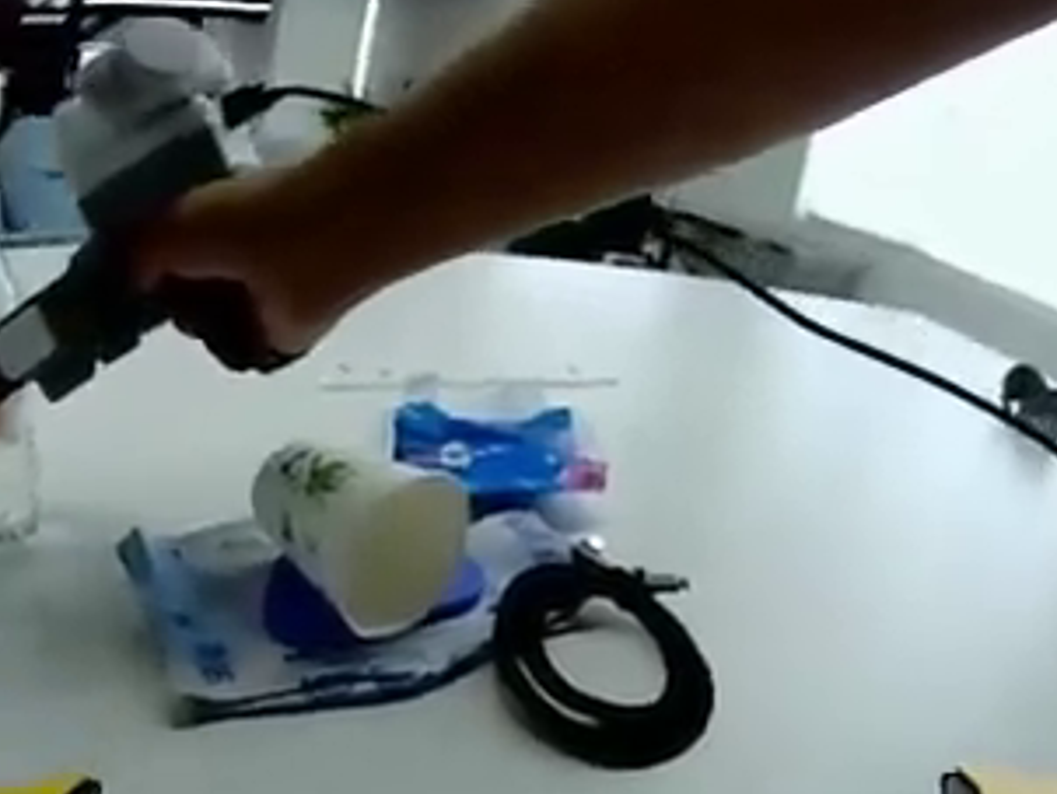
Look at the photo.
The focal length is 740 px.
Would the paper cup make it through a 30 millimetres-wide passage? no
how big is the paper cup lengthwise 91 millimetres
